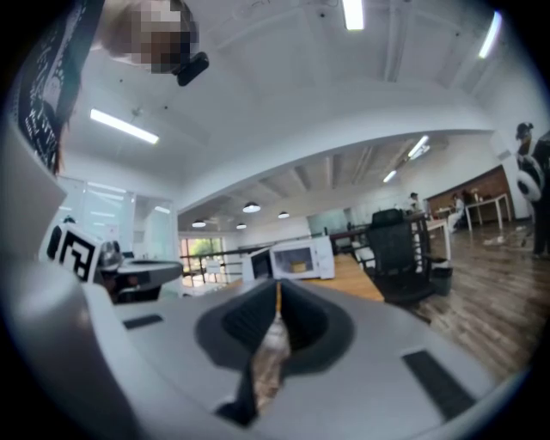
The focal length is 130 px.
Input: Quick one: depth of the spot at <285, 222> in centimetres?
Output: 698cm
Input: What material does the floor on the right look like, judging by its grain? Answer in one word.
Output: Wood
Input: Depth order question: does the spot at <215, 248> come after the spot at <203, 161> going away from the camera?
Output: Yes
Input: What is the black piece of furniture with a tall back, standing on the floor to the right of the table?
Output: An office chair
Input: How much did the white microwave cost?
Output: The photo can't show its price.
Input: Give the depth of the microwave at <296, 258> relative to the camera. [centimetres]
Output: 91cm
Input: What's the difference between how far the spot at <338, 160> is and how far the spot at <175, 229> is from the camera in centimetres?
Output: 168cm
